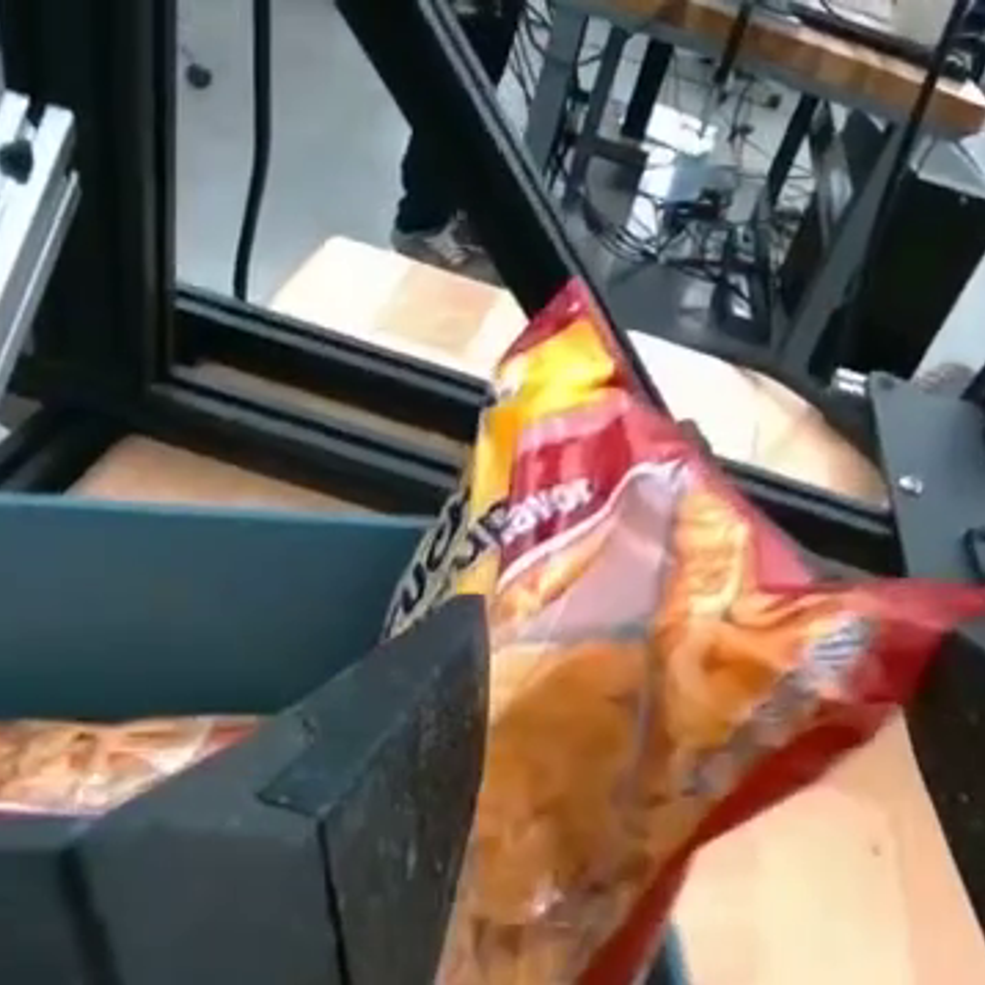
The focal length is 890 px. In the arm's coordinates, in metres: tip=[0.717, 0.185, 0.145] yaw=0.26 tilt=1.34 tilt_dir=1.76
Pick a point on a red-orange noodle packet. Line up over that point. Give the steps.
Red-orange noodle packet: pixel (631, 595)
Going straight down, the gripper lands at: (675, 648)
Gap right in the picture: about -0.009 m
Gap up in the picture: about -0.003 m
Picture right, in the arm's axes = (cos(yaw), sin(yaw)) = (cos(0.26), sin(0.26)) = (0.966, 0.257)
Picture up, in the arm's axes = (-sin(yaw), cos(yaw)) = (-0.257, 0.966)
Move = gap right * picture right + gap up * picture up = -0.009 * (0.966, 0.257) + (-0.003) * (-0.257, 0.966) = (-0.008, -0.005) m
New position = tip + move = (0.717, 0.185) + (-0.008, -0.005) = (0.709, 0.180) m
Distance to move = sqrt((-0.008)^2 + (-0.005)^2) = 0.009 m
Lined up before the move (within 0.02 m)? 0.009 < 0.02, so yes
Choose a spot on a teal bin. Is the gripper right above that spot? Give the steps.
Teal bin: pixel (37, 562)
Going straight down, the gripper lands at: (675, 648)
Gap right in the picture: about -0.109 m
Gap up in the picture: about 0.061 m
Picture right, in the arm's axes = (cos(yaw), sin(yaw)) = (cos(0.26), sin(0.26)) = (0.966, 0.257)
Picture up, in the arm's axes = (-sin(yaw), cos(yaw)) = (-0.257, 0.966)
Move = gap right * picture right + gap up * picture up = -0.109 * (0.966, 0.257) + 0.061 * (-0.257, 0.966) = (-0.121, 0.031) m
New position = tip + move = (0.717, 0.185) + (-0.121, 0.031) = (0.596, 0.216) m
Distance to move = sqrt((-0.121)^2 + 0.031^2) = 0.125 m
Lined up (within 0.02 m)? 0.125 >= 0.02, so no
